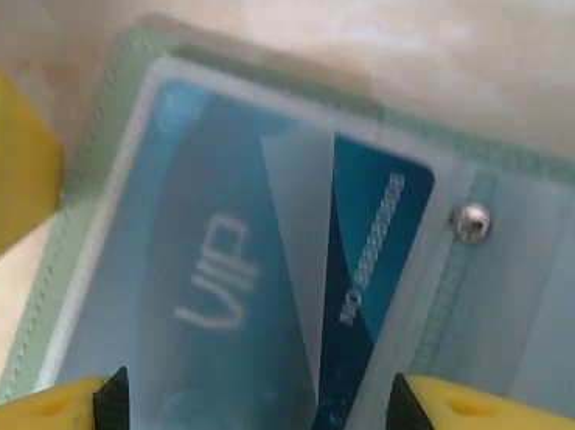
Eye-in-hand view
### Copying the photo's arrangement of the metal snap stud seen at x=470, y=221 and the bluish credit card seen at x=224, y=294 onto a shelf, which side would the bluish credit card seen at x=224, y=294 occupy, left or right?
left

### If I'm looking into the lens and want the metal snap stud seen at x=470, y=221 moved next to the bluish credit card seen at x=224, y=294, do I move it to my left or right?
right

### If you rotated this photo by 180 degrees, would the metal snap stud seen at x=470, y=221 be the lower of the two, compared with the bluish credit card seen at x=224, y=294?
yes

